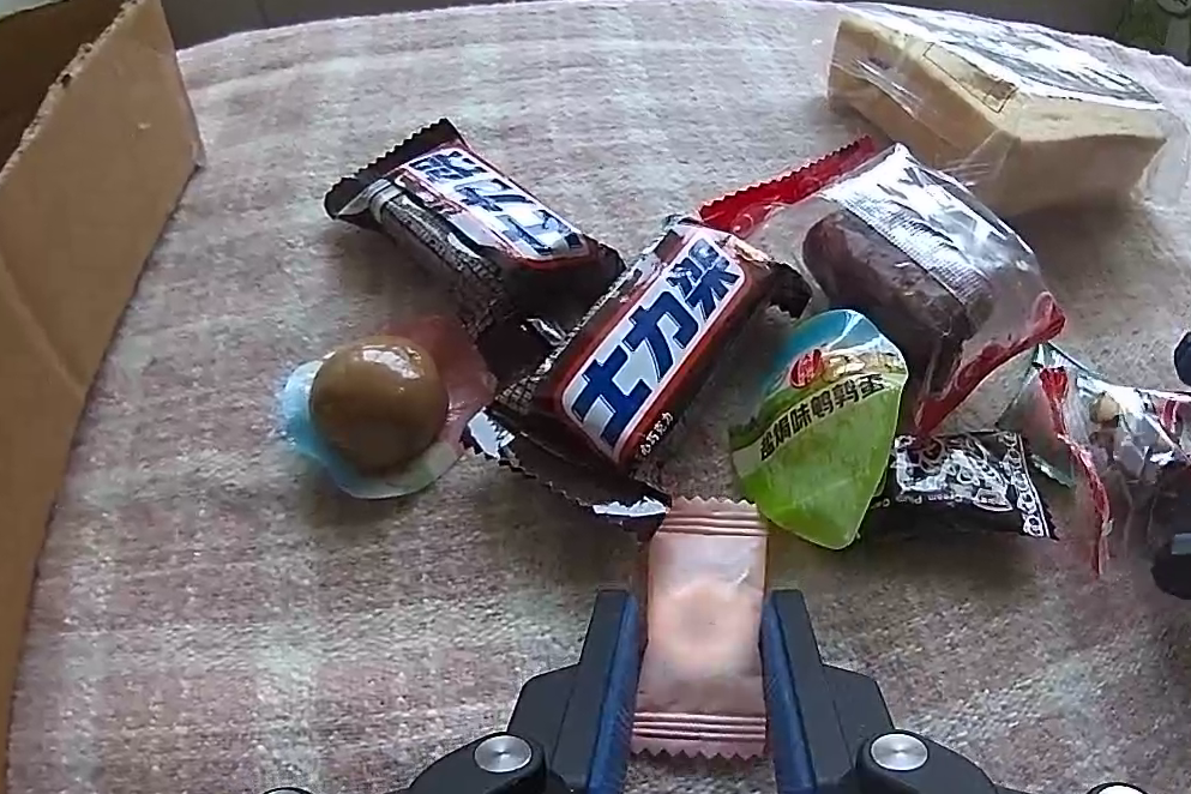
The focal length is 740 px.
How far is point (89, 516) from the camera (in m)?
0.119
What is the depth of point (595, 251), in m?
0.156
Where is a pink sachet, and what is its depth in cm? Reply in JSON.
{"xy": [701, 656], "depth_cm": 11.9}
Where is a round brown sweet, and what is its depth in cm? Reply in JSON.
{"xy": [379, 399], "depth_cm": 13.1}
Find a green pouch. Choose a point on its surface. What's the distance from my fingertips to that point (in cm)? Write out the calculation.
Where the fingertips would meet: at (698, 616), depth ≈ 13.1 cm
Green pouch: at (817, 429), depth ≈ 13.6 cm
Forward = object depth - fingertip depth = 13.6 - 13.1 = 0.5 cm
Right of the fingertips ≈ 2.2 cm
Down from the fingertips ≈ -3.4 cm
Straight-line distance = sqrt(forward^2 + right^2 + down^2) = sqrt(0.5^2 + 2.2^2 + (-3.4)^2) = 4.1 cm
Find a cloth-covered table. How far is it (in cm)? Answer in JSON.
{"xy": [233, 705], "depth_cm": 10.6}
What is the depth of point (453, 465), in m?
0.142
